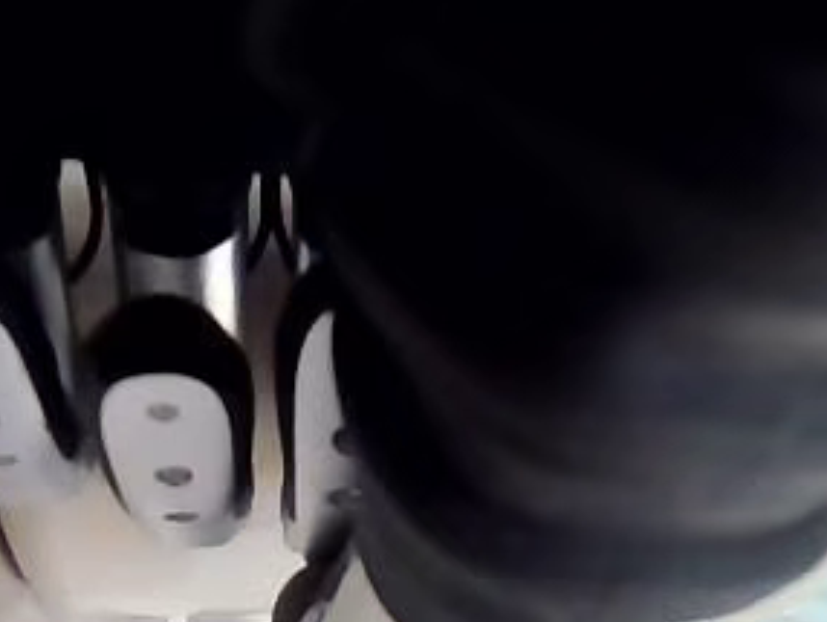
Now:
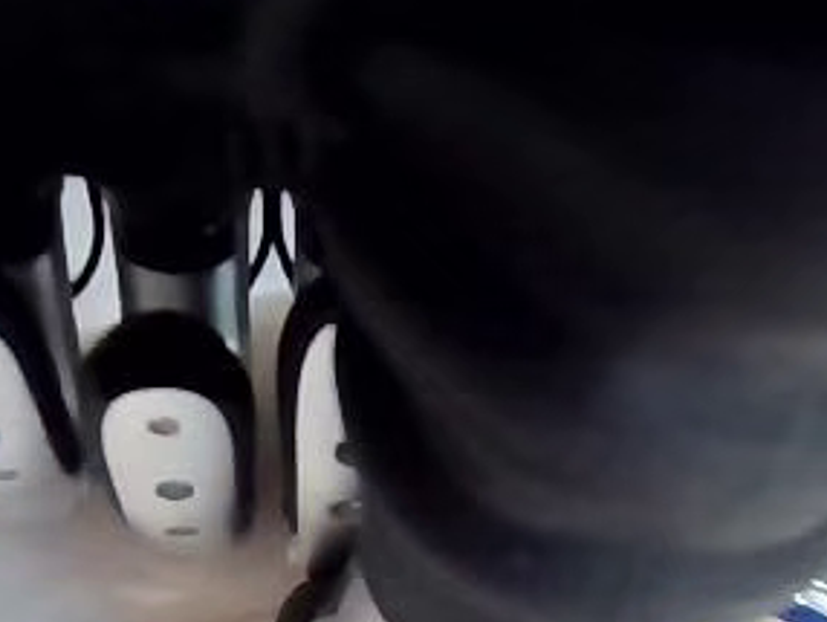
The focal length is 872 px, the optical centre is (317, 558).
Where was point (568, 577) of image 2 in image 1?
on the gripper
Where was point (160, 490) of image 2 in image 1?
moved
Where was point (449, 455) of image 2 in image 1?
on the gripper
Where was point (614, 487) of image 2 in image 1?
on the gripper
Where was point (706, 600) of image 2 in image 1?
on the gripper
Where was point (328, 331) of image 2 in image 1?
on the gripper
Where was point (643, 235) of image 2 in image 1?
on the gripper
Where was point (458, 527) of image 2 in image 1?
on the gripper
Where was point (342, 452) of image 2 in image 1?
on the gripper
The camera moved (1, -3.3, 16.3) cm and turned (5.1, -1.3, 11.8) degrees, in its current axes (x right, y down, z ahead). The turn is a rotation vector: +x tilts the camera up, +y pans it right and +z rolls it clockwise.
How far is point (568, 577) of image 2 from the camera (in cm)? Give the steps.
Same point in image 1: it moves with the camera, so can't triangulate
Depth ≈ 7.0 cm
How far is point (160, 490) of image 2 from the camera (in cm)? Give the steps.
Same point in image 1: it moved, so can't triangulate
Depth ≈ 10.3 cm
